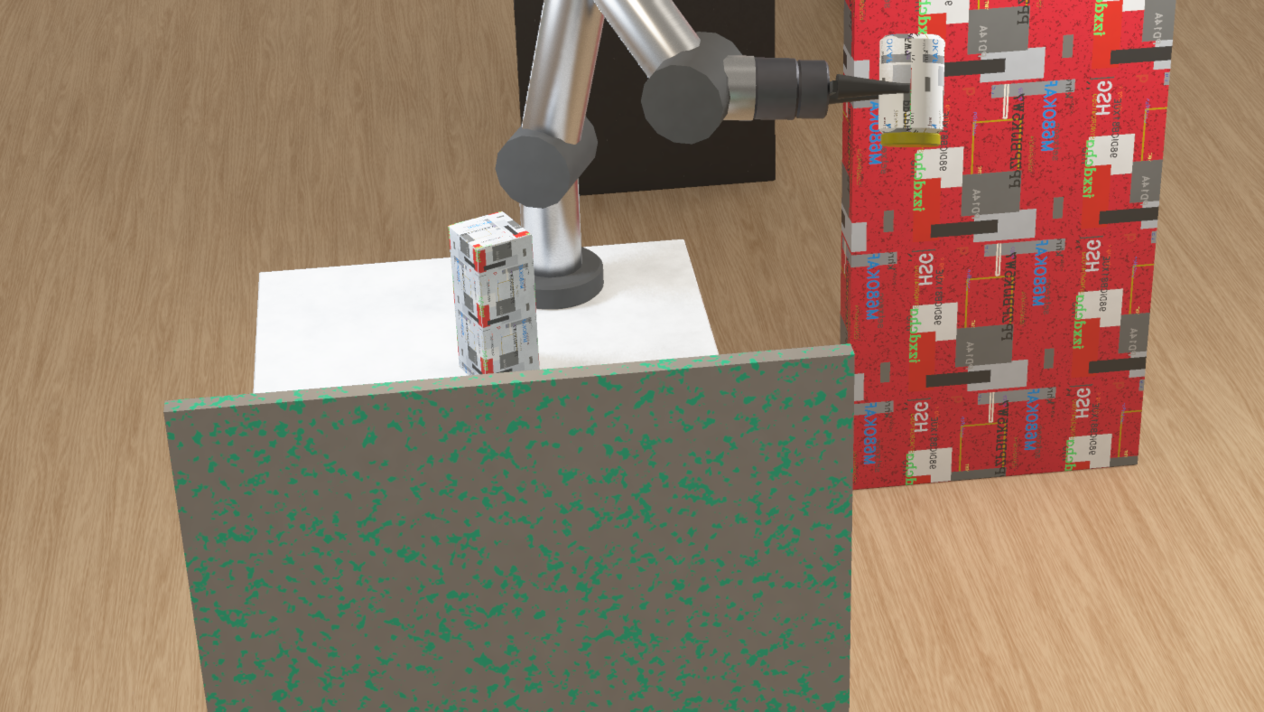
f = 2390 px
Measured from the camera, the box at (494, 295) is 9.5 feet away.
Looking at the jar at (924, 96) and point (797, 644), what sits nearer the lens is point (797, 644).
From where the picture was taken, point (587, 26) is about 9.7 feet away.
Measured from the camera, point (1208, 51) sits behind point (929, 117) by 10.1 feet.
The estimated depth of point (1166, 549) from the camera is 13.2 feet.
